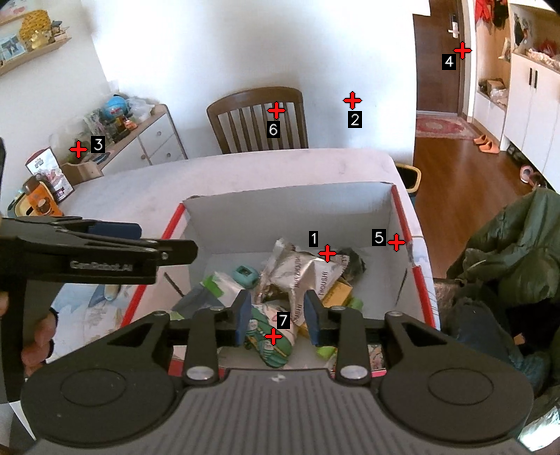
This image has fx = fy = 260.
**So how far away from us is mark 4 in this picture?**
Estimated at 167.7 cm.

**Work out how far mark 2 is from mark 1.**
~103.3 cm

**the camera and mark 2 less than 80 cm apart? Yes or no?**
no

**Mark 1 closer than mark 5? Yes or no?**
no

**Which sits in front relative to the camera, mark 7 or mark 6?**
Mark 7, by the look of it.

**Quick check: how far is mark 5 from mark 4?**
I get 296.8 cm.

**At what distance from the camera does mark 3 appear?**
Estimated at 92.1 cm.

